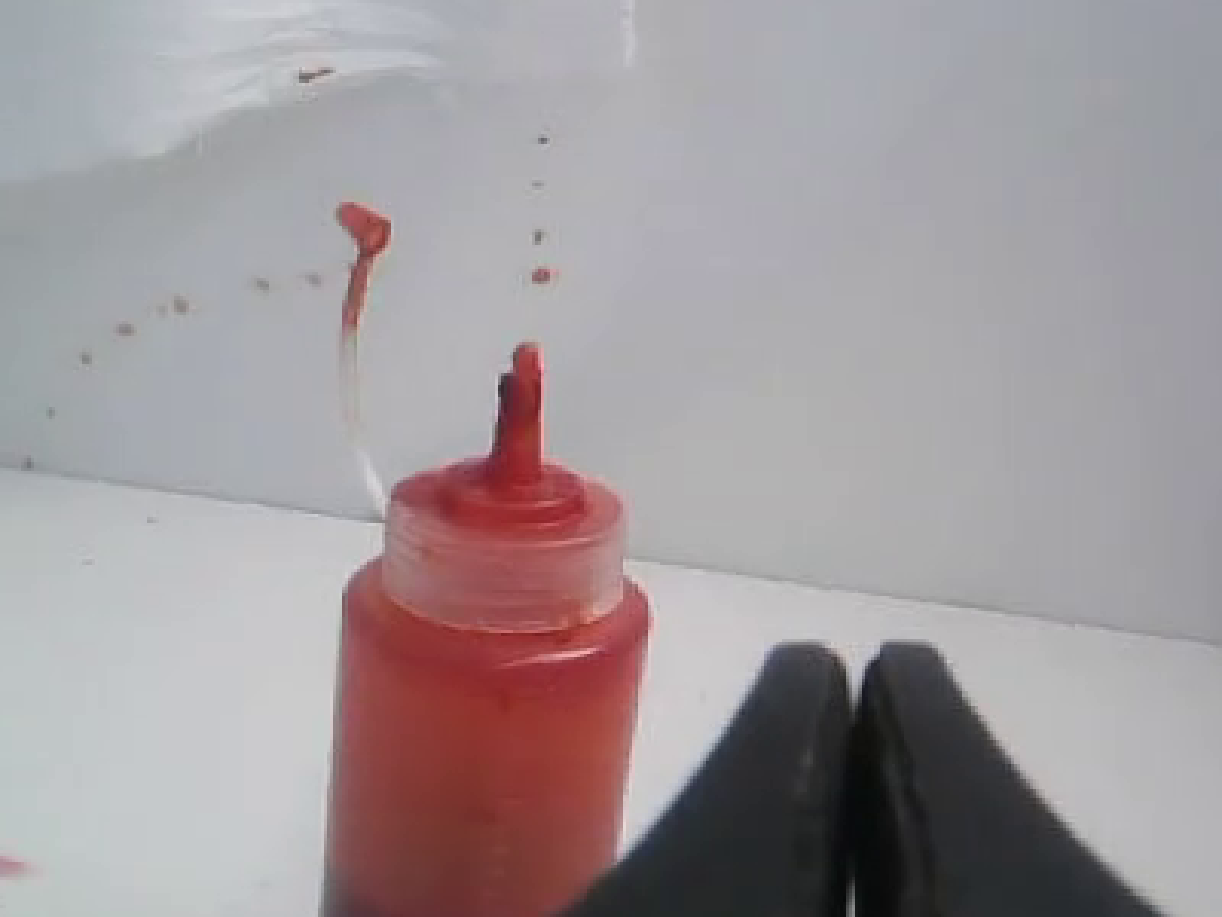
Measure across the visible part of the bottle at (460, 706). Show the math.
Physical size ≈ 6.8 cm
Endpoints: (337, 698), (636, 718)
Size in the image = √((636 - 337)² + (718 - 698)²) = 300 px
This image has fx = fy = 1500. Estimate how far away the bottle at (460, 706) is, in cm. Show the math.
Distance = focal length × physical size / size in the image = 1500 × 6.8 / 300 = 34.0 cm
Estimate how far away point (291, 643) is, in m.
0.626
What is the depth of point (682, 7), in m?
0.658
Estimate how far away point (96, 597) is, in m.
0.641
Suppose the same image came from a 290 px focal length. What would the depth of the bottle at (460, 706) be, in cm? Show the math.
Distance = focal length × physical size / size in the image = 290 × 6.8 / 300 = 6.6 cm
